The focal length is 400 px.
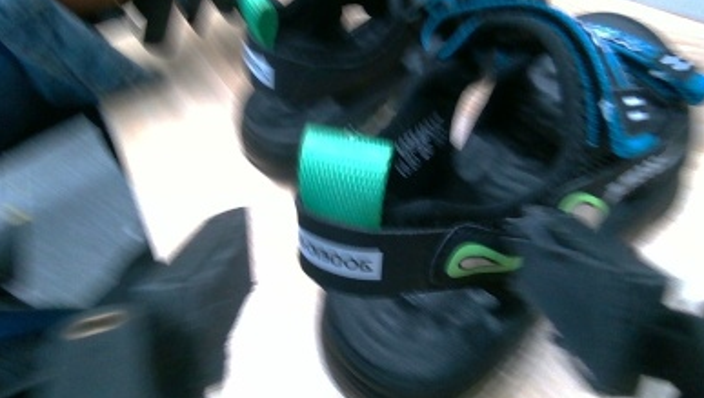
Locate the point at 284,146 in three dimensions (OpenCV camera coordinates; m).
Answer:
(-0.033, -0.026, 0.193)

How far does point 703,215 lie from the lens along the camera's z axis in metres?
0.152

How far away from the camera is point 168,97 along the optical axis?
0.289m

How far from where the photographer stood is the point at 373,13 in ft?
0.600

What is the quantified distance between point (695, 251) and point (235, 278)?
0.542ft

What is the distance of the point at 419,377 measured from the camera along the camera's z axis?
123 millimetres

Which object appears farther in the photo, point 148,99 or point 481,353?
point 148,99

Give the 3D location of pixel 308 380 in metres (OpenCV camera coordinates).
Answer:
(-0.017, 0.069, 0.150)

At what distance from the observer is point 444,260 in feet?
0.357

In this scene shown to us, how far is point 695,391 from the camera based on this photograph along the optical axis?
5.4 centimetres

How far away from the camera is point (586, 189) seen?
102 mm

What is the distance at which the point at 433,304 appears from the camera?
0.131m

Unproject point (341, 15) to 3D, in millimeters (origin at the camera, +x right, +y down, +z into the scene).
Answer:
(-5, -85, 184)

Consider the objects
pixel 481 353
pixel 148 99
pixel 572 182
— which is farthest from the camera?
pixel 148 99

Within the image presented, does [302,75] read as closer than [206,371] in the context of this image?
No

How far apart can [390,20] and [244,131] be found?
0.296 ft

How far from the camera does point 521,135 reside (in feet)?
0.456

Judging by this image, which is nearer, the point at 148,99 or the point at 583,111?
the point at 583,111

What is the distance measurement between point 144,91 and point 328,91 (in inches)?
7.42

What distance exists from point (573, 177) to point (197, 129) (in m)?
0.226

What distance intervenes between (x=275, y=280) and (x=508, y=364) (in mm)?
101

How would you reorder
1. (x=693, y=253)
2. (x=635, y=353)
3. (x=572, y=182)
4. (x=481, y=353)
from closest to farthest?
(x=635, y=353)
(x=572, y=182)
(x=481, y=353)
(x=693, y=253)

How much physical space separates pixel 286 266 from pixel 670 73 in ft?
0.522
